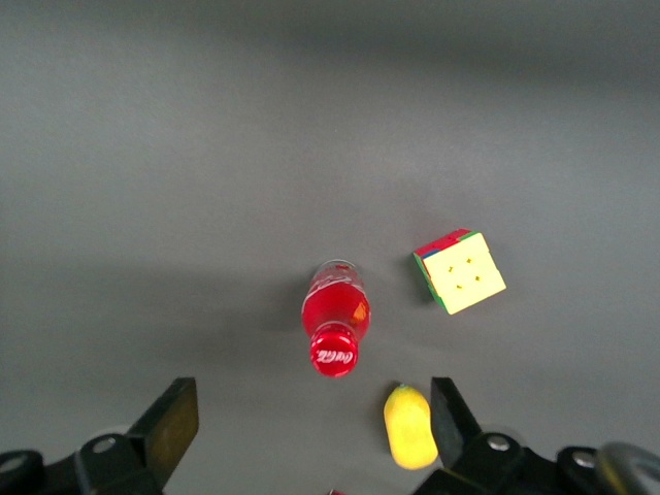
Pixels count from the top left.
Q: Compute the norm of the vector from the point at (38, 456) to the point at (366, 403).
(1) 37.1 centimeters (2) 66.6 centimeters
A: (1) 37.1 centimeters
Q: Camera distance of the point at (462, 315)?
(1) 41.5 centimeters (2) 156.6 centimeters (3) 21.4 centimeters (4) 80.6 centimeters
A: (1) 41.5 centimeters
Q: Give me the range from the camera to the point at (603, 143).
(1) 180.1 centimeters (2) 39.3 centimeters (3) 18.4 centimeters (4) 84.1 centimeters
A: (2) 39.3 centimeters
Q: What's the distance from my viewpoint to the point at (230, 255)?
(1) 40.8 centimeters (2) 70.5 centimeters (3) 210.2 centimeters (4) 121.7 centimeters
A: (1) 40.8 centimeters
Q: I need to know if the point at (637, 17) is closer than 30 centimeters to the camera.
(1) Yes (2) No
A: (2) No
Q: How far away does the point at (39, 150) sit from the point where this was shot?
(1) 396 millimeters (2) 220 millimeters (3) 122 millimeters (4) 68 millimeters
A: (1) 396 millimeters
